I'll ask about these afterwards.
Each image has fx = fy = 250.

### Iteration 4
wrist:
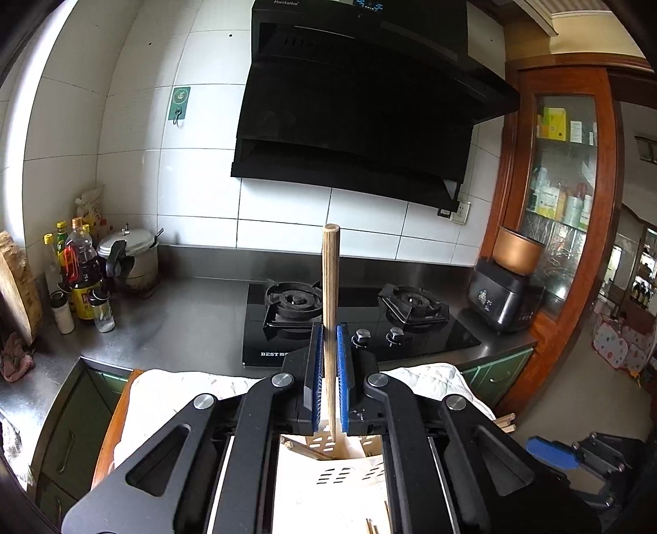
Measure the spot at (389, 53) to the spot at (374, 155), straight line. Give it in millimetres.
366 millimeters
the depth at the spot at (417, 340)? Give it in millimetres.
730 millimeters
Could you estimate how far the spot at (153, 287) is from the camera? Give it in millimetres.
732 millimeters

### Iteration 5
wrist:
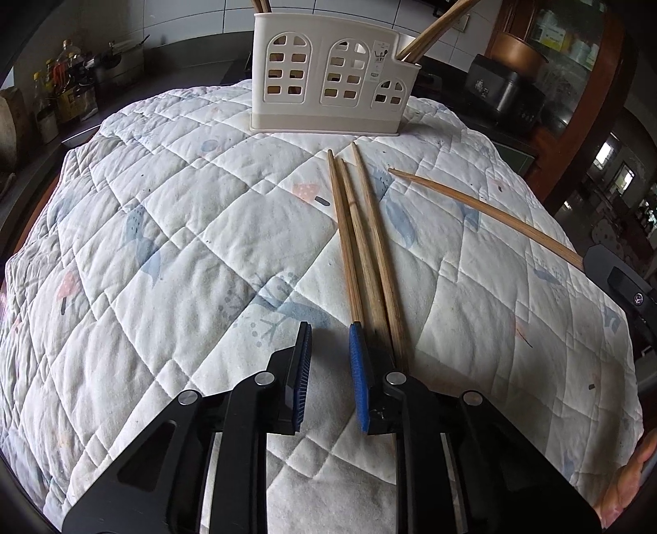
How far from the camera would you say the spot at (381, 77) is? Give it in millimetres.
225 millimeters
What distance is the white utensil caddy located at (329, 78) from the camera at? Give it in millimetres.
216 millimeters

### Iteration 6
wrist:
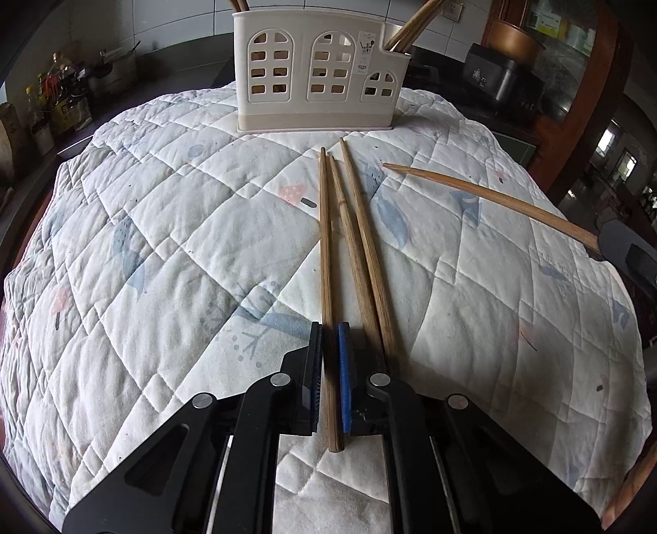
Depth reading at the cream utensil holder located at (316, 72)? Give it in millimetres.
202 millimeters

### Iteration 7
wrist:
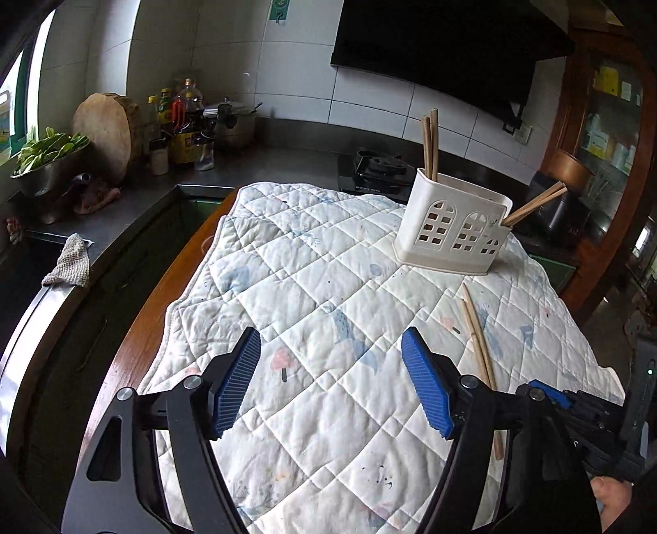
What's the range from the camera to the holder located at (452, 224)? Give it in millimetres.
347 millimeters
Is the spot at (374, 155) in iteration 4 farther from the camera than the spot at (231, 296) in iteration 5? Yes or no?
Yes
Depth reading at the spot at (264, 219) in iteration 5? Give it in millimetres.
176 millimeters
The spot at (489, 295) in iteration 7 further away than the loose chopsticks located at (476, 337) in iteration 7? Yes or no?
Yes
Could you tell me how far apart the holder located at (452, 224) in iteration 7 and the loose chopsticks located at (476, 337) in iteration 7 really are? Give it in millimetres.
169 millimeters
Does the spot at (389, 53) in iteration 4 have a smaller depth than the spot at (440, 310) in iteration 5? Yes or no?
No
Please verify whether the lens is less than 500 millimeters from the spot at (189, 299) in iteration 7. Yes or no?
Yes
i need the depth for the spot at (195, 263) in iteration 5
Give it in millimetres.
145 millimeters
